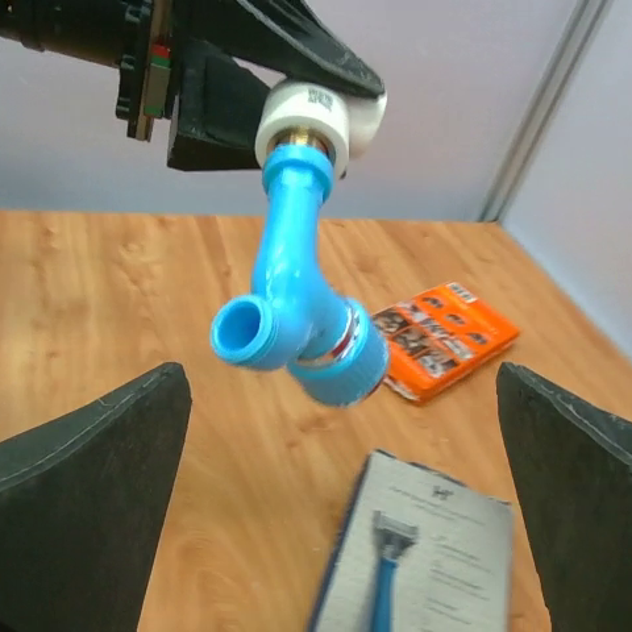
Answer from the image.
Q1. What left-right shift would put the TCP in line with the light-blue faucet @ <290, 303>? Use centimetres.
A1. 1.1 centimetres to the left

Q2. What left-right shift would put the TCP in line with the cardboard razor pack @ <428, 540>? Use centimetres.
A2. 6.0 centimetres to the right

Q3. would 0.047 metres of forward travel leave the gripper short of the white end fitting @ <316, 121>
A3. Yes

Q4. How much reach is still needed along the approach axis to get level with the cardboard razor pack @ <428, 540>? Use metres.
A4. Approximately 0.045 metres

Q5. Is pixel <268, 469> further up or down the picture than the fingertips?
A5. Down

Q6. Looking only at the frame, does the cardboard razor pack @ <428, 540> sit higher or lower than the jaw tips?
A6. Lower

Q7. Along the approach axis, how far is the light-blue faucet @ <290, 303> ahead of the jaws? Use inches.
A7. Approximately 1.1 inches

